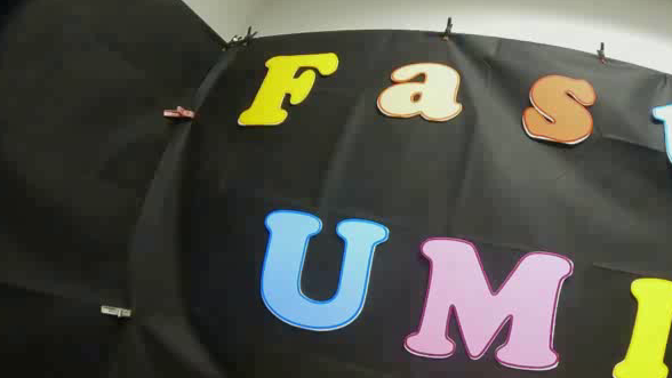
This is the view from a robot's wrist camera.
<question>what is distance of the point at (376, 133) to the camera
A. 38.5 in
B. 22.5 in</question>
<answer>A</answer>
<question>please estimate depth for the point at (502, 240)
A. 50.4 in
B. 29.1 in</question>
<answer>B</answer>
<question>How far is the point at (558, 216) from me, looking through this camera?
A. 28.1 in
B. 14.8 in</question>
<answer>A</answer>
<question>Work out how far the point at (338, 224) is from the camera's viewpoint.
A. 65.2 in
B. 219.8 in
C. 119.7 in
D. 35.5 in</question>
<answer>D</answer>
